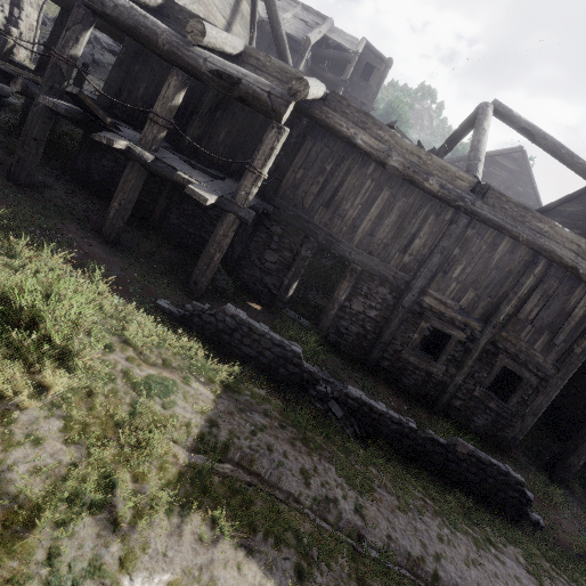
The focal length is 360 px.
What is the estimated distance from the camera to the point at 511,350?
10380 mm

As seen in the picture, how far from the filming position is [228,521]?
4.02 meters

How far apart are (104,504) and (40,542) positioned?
589 mm

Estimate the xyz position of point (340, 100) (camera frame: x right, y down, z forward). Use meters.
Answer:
(1.15, -4.71, 9.35)

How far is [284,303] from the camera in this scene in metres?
10.7

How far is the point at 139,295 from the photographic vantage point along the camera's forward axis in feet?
23.8

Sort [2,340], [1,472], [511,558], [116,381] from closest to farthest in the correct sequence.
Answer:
[1,472], [2,340], [116,381], [511,558]

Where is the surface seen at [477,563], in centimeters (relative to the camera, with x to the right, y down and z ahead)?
(299, 441, 575)

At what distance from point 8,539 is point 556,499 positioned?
39.2 feet

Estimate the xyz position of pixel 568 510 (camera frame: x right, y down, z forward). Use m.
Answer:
(7.61, 6.03, 9.95)

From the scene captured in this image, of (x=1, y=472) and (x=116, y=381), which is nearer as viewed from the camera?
(x=1, y=472)

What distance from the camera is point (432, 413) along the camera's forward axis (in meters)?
10.6

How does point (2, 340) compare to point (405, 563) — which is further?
point (405, 563)

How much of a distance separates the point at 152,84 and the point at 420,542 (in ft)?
38.1

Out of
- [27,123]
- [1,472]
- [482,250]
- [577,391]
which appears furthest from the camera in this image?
[577,391]

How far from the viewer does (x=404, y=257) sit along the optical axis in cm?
1008

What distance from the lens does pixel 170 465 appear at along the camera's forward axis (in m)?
4.24

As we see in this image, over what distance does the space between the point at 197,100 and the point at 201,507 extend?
30.9ft

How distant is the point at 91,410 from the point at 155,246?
597 centimetres

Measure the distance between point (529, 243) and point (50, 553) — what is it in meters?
11.1

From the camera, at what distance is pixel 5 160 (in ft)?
29.5

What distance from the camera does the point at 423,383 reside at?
10.8 meters

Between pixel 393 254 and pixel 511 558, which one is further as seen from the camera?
pixel 393 254
